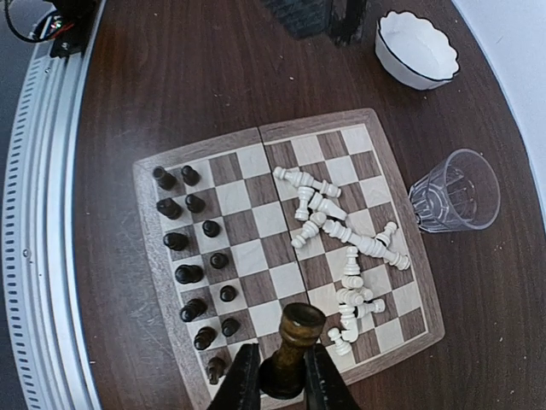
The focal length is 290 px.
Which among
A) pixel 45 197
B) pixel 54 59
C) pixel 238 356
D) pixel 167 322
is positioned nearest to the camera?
pixel 238 356

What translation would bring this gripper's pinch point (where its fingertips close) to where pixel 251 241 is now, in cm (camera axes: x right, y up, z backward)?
(-2.7, 1.8, -18.4)

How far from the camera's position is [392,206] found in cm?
30.0

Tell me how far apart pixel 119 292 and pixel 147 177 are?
0.13m

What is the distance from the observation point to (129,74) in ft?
1.09

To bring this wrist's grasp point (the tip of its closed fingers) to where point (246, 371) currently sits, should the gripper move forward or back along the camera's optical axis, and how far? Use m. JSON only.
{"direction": "back", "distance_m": 0.019}

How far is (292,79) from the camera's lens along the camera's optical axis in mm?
350

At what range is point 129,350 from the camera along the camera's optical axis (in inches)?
10.23

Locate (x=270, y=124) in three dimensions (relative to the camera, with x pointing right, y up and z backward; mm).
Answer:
(-8, 84, -305)

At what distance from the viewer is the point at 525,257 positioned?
0.33 metres

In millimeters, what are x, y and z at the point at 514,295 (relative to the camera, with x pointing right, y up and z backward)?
(358, -141, -319)

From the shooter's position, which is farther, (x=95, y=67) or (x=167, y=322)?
(x=95, y=67)

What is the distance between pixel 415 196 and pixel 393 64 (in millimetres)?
184

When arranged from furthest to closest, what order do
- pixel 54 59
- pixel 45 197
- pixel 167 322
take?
pixel 54 59 → pixel 45 197 → pixel 167 322

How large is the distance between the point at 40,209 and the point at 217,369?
28.5cm

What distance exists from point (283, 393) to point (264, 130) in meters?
0.26

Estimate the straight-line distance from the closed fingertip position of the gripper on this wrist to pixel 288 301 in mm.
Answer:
179

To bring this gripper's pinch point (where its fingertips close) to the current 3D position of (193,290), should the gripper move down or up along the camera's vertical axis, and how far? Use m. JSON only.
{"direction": "down", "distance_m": 0.030}

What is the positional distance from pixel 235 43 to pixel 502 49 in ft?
1.68

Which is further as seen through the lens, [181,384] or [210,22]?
[210,22]

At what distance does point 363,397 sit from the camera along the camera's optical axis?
0.895ft

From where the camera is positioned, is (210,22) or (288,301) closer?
(288,301)

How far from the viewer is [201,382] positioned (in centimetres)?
24.1

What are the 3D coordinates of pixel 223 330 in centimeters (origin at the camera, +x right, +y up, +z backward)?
(-4.8, -11.2, -23.5)

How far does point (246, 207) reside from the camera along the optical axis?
0.28 metres

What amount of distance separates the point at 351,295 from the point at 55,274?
0.33m

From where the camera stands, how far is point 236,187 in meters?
0.29
